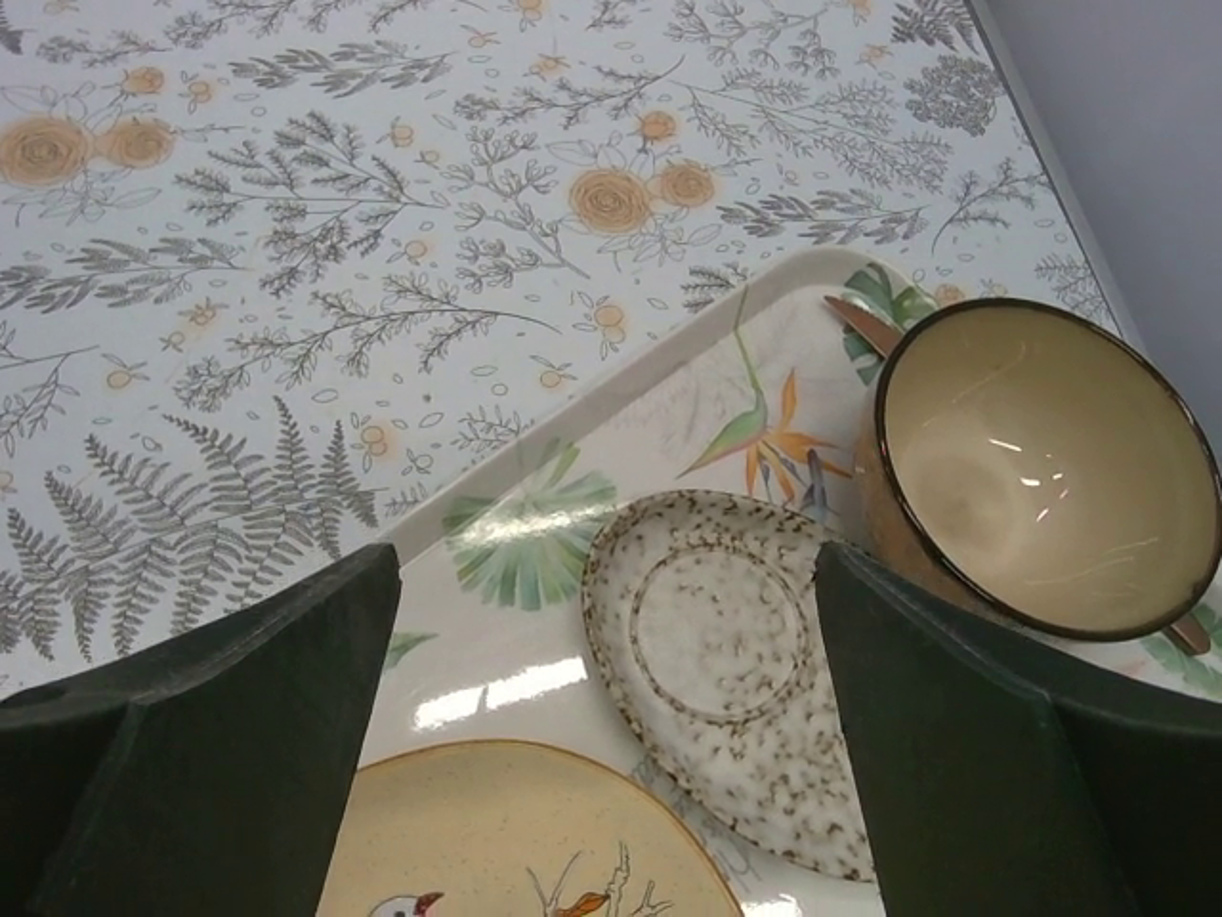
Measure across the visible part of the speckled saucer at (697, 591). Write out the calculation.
Real span ≈ 12.1 cm
Opposite edges: (698, 492), (739, 831)
Span in pixels = √((739 − 698)² + (831 − 492)²) = 341 px
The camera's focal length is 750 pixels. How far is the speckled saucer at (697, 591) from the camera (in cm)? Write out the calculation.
Depth = focal length × real span / span in pixels = 750 × 12.1 / 341 = 26.6 cm
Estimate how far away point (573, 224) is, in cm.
35.9
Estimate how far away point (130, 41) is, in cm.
36.8
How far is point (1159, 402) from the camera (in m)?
0.280
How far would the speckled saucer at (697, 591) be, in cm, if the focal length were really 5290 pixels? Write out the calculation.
Depth = focal length × real span / span in pixels = 5290 × 12.1 / 341 = 187.7 cm
